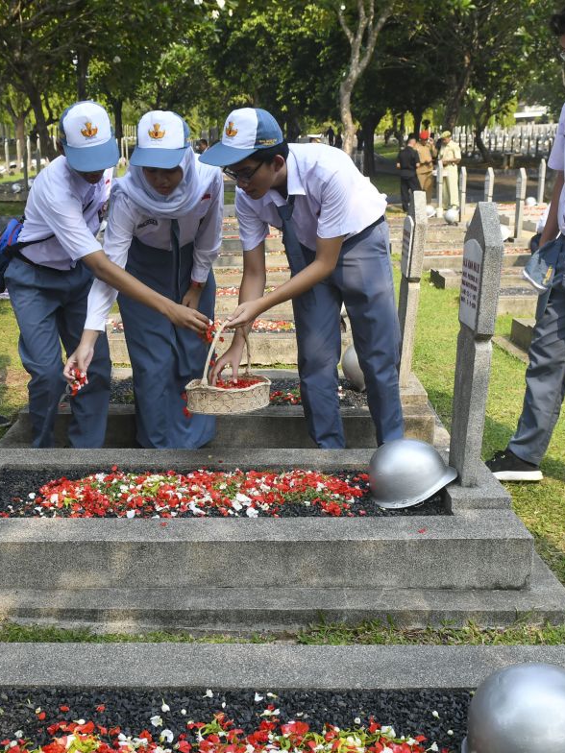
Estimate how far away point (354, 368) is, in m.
6.387
